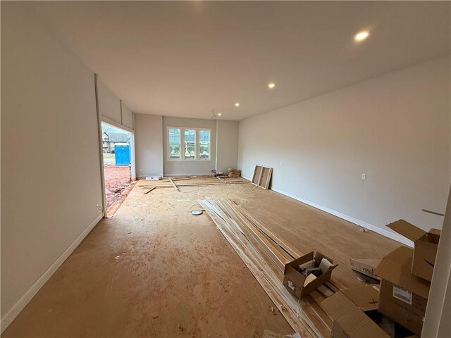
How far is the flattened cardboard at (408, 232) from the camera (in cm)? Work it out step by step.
Endpoints: (386, 225), (426, 233)
Real size: about 33.7 cm
Size in the image = sqrt((426 - 386)^2 + (233 - 225)^2) = 41 px
Focal length: about 180 px
Depth = focal length * real size / size in the image = 180 * 33.7 / 41 = 148.0 cm
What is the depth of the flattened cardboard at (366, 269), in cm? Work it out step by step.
Endpoints: (349, 261), (380, 261)
Real size: about 34.8 cm
Size in the image = 380 - 349 = 31 px
Depth = focal length * real size / size in the image = 180 * 34.8 / 31 = 202.1 cm
